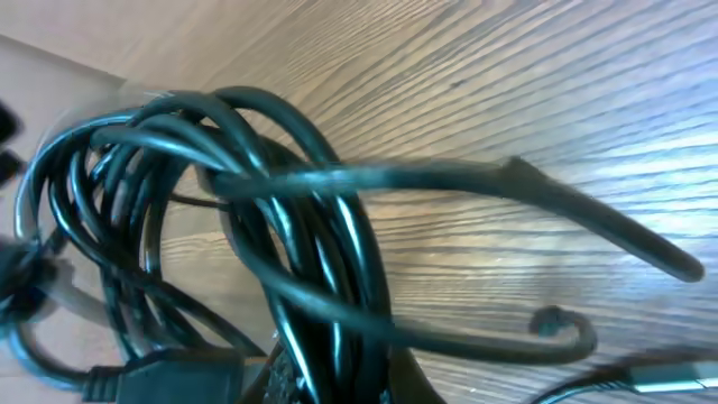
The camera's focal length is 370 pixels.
How far does pixel (562, 222) lie from the point of view of this shot? No need to be exact. Spell it out.
Answer: eighteen centimetres
What's the distance to pixel (513, 299) from the camera position? No need to be exact. Spell it out.
Answer: nineteen centimetres
For this image, determine the depth of pixel (522, 131). No need to be exact. Spell it out.
Answer: twenty centimetres
Report the depth value at pixel (393, 93). No need to be exact. Spell it out.
Answer: twenty-seven centimetres
